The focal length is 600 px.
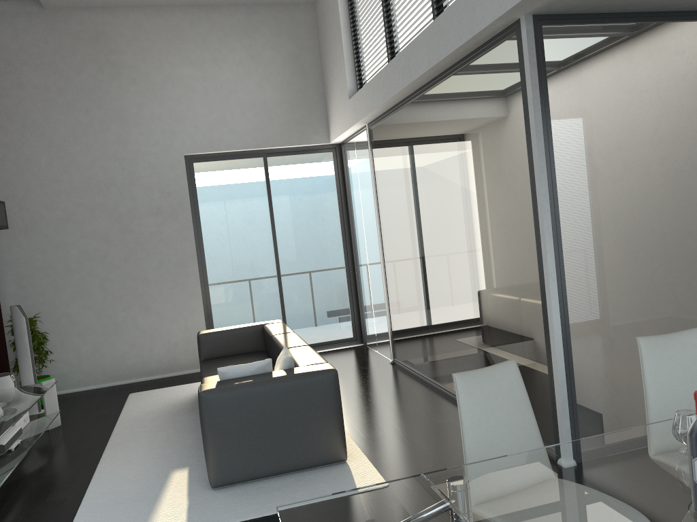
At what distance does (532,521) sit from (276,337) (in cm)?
403

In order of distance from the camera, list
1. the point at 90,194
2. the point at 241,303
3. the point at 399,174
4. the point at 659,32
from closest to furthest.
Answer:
the point at 659,32
the point at 399,174
the point at 90,194
the point at 241,303

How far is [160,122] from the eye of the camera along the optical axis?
289 inches

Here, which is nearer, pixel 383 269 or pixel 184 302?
pixel 383 269

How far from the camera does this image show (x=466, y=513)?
1739mm

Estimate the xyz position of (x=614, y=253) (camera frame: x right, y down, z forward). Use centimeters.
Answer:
(163, -5, 369)

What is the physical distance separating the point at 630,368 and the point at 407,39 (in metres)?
3.29

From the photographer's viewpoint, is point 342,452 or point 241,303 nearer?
point 342,452

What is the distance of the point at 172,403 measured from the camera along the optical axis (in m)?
6.13

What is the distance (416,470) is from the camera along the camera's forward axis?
3.86 metres

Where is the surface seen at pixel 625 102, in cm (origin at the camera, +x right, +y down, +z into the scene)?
(169, -97, 368)

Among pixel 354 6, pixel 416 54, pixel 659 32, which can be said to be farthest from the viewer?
pixel 354 6

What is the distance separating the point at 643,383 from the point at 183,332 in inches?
232

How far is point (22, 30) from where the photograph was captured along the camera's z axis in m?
6.94

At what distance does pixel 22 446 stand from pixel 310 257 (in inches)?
161

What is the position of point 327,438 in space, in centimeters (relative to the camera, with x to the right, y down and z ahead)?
(-14, 118, 402)

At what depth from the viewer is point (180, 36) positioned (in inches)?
290

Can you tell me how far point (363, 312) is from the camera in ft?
25.9

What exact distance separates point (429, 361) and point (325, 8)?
4.42 metres

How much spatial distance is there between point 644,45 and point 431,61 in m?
1.43

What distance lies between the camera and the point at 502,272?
4133 millimetres

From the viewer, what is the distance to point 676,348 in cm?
269

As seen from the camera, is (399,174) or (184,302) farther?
(184,302)
